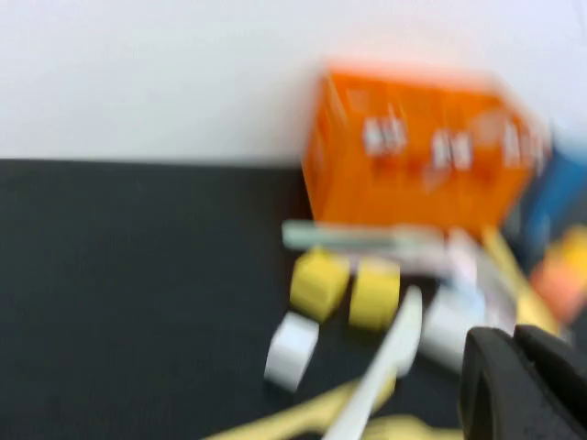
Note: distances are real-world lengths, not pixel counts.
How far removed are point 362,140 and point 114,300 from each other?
0.243 metres

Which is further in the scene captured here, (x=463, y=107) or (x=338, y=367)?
(x=463, y=107)

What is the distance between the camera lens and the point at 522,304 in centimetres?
50.8

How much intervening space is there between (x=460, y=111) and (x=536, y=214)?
5.50 inches

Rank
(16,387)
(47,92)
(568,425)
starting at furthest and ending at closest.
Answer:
(47,92)
(16,387)
(568,425)

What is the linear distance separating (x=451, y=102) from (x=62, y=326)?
455 mm

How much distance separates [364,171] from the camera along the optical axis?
498 millimetres

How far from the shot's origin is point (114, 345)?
1.329ft

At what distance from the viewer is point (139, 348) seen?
0.406m

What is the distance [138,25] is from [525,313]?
43.4cm

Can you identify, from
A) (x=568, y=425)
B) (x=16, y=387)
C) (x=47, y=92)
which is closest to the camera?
(x=568, y=425)

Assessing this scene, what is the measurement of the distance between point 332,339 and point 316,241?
4.43 inches

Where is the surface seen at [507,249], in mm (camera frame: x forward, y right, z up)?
(579, 226, -23)

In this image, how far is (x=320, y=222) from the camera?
1.752ft

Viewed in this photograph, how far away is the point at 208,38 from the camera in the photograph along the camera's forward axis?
0.525 m

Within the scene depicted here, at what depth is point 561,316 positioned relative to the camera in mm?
508

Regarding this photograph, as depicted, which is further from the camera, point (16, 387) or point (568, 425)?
point (16, 387)

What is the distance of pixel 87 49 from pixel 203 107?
119mm

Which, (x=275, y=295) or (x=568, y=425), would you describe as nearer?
(x=568, y=425)

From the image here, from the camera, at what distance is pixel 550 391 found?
0.086 m

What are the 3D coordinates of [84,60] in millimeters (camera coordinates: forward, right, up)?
(510, -187, 153)

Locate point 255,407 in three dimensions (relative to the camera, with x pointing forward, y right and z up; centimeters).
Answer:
(38.5, -2.4, -12.5)

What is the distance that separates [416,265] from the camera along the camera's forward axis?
52.4cm
